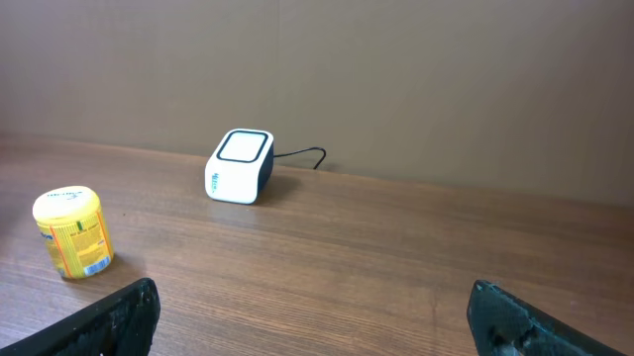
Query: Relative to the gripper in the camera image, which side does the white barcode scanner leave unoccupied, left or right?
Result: Right.
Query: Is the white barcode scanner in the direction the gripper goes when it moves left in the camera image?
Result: Yes.
